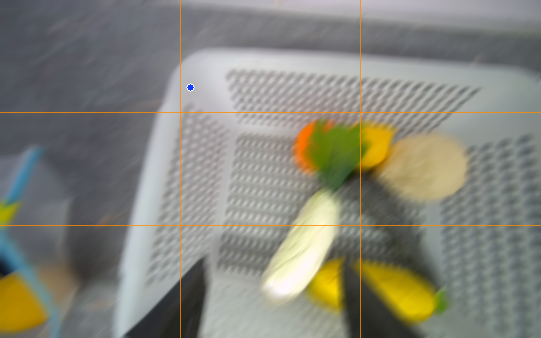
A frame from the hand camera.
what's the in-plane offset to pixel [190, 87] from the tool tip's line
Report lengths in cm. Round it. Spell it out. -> eight centimetres left and six centimetres up
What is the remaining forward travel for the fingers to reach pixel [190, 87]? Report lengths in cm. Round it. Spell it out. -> fifteen centimetres
